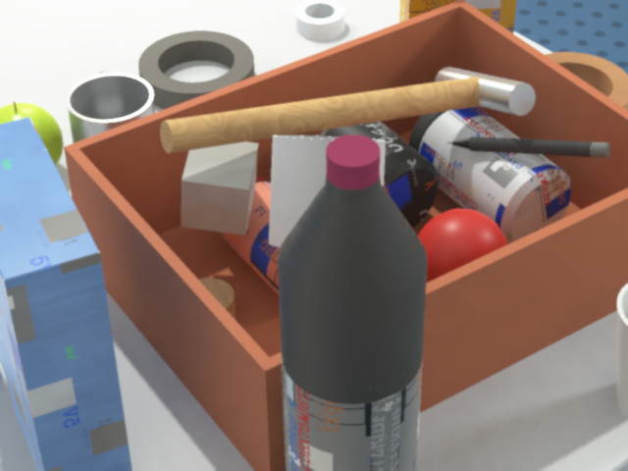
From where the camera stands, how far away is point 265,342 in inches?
42.75

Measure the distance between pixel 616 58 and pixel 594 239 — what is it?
5.388 feet

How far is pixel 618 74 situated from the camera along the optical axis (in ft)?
4.378

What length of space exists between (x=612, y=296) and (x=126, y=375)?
38.9 centimetres

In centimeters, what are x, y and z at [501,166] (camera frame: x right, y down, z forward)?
(15.5, -5.7, 113.9)

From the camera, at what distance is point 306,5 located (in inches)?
57.14

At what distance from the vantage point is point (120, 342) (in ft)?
3.583

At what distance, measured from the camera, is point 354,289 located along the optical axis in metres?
0.775

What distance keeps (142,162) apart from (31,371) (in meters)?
0.291

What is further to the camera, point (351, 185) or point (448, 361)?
point (448, 361)

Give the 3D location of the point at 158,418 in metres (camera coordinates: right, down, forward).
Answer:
(-0.116, 0.137, 1.030)

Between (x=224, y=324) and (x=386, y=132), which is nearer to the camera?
(x=224, y=324)

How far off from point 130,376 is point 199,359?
0.285 feet

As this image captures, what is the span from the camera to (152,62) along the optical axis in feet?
4.467

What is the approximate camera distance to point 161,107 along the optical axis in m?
1.341

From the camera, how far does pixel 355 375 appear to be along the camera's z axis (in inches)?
31.95

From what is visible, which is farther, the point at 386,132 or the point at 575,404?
the point at 386,132
